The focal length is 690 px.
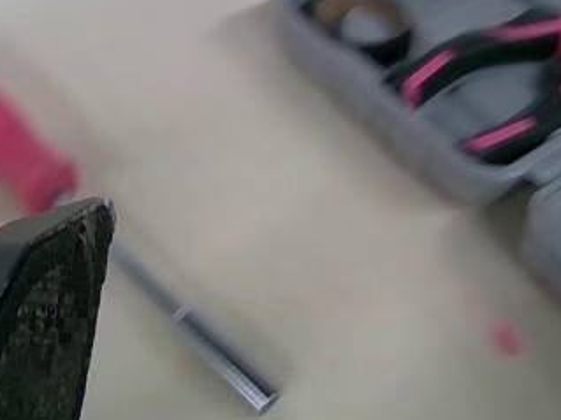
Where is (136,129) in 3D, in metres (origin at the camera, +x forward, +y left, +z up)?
(0.223, 0.046, 0.026)

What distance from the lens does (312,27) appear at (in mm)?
245

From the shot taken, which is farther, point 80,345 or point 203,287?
point 203,287

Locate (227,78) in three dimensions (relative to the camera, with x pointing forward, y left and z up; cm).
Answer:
(24.7, 1.9, 4.8)

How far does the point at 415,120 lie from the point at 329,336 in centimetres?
7.7

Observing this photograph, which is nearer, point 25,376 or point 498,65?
point 25,376

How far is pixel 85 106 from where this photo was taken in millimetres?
224

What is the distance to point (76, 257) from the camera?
8.9 cm

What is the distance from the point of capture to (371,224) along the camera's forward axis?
0.703 ft

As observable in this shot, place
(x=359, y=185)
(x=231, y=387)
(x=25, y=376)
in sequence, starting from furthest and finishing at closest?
(x=359, y=185), (x=231, y=387), (x=25, y=376)

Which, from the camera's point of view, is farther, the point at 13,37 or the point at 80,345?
the point at 13,37

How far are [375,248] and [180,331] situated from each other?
0.064 m

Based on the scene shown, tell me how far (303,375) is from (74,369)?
9.9 cm

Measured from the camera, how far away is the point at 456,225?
21.9 centimetres

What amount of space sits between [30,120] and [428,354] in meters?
0.139

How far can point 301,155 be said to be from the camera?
0.750 feet

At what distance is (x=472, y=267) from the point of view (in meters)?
0.209

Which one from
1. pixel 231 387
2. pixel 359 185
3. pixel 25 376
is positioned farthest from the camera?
pixel 359 185

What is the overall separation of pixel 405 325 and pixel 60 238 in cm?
12.9

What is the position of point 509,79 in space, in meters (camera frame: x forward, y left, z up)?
(0.255, -0.086, 0.049)

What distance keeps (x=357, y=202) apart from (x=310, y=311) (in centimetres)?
4.4

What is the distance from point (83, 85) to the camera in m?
0.230

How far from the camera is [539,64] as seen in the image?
26.4 centimetres
